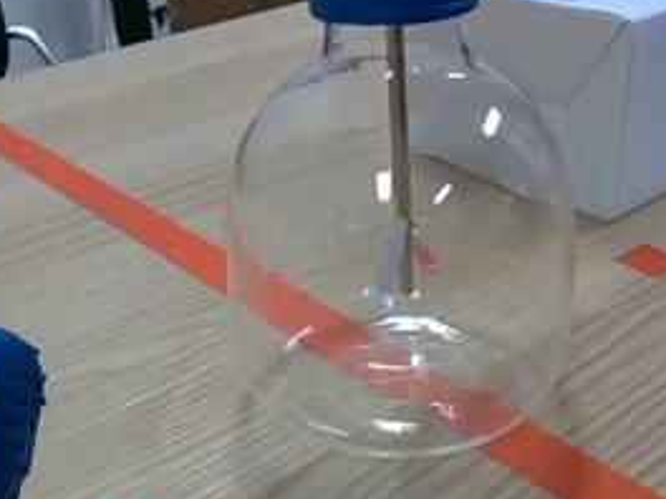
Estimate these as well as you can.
In camera coordinates, the point at [442, 144] has a depth of 233mm.
In camera coordinates, the point at [107, 321] has a depth of 337mm.
From the camera's viewpoint, the closer of the point at [394, 311] and the point at [66, 1] is the point at [394, 311].
The estimated depth of the point at [1, 91] from the camera is 568mm.
The depth of the point at [283, 434] is 276mm.
From the look of it, the point at [66, 326] is 335mm from the camera.
